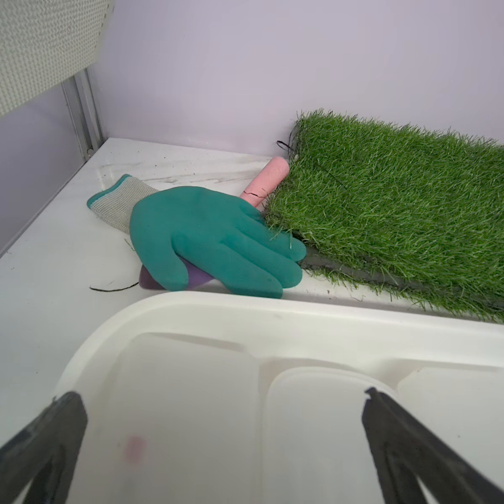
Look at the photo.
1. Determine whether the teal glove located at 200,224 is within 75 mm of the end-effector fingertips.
no
